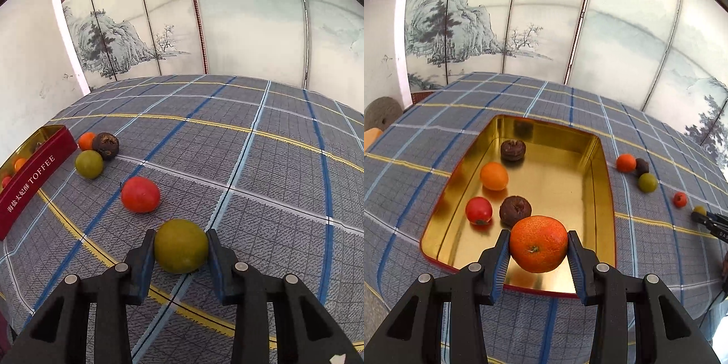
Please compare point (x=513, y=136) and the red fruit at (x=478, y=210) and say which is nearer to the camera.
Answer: the red fruit at (x=478, y=210)
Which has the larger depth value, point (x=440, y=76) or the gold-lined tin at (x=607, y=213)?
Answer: point (x=440, y=76)
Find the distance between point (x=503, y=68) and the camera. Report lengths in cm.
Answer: around 98.7 centimeters
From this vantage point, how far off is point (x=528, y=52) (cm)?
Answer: around 83.3 centimeters
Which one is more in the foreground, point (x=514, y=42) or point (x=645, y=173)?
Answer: point (x=645, y=173)
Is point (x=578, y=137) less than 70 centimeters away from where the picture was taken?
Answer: yes
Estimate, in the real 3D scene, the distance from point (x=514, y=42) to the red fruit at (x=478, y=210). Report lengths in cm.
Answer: around 114.1 centimeters
